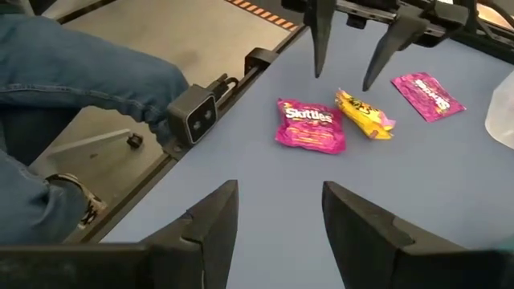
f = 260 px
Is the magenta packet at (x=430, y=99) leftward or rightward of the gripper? Right.
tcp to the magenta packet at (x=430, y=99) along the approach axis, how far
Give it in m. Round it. 0.26 m.
